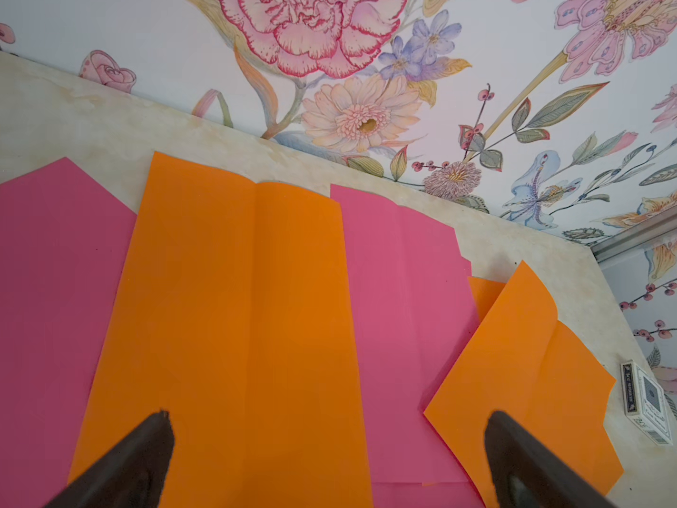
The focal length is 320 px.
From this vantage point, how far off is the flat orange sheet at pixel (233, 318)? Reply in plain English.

274 mm, roughly.

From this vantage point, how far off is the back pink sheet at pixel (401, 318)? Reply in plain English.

362 mm, roughly.

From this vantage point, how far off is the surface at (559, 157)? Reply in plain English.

475 mm, roughly.

